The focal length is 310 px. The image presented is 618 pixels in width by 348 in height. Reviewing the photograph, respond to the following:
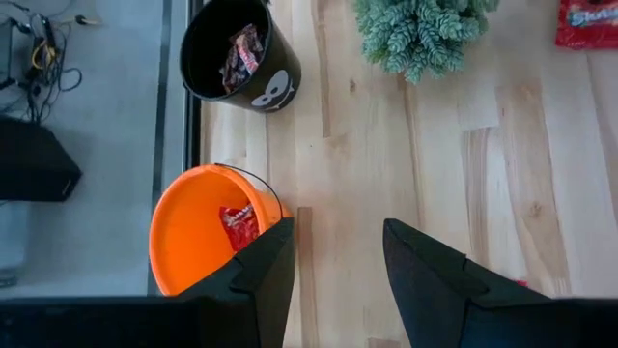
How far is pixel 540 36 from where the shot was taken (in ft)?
1.15

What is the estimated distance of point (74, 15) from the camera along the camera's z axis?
7.655 ft

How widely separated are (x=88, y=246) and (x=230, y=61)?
2090mm

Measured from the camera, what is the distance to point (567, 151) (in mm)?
327

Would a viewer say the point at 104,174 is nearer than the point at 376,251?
No

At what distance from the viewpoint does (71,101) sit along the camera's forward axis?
2.23m

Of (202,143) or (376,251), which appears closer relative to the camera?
(376,251)

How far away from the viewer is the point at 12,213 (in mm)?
2339

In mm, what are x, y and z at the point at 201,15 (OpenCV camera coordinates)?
(-149, -218, 420)

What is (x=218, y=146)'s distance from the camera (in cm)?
52.2

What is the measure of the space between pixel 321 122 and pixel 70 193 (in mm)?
2322

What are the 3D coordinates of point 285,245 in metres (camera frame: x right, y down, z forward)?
(-0.007, 0.018, 0.083)

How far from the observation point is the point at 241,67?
452 mm

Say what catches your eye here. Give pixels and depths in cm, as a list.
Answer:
- black bucket (237,53): 44.1 cm
- orange bucket (209,232): 43.0 cm

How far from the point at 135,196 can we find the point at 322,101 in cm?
174.8

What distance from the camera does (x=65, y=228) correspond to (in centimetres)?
208.3

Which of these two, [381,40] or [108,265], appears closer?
[381,40]

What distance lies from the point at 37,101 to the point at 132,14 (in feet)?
3.62
